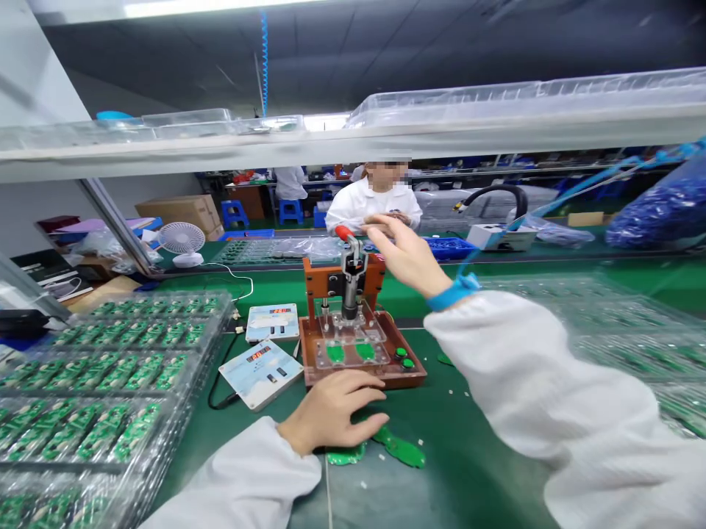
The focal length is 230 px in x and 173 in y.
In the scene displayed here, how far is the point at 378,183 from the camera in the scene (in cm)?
107.8

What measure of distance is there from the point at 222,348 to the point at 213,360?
0.126ft

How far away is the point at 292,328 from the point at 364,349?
0.178 meters

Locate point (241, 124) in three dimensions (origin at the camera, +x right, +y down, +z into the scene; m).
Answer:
(-0.145, -0.247, 0.277)

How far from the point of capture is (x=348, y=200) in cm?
117.4

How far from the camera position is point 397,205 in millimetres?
1277

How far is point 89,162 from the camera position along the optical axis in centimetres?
25.8

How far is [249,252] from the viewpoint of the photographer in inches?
37.28

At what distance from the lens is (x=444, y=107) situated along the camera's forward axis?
31.7 cm

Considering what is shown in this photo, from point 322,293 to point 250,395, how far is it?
0.256 meters

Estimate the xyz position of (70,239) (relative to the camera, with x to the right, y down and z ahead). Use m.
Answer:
(-1.310, -0.158, 0.814)

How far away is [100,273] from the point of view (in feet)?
2.150

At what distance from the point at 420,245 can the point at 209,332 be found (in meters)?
0.441

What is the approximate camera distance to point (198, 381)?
36.3 cm

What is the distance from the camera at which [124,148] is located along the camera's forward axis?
0.258 m

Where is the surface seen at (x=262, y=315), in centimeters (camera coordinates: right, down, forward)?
(-21.8, 16.4, 52.5)
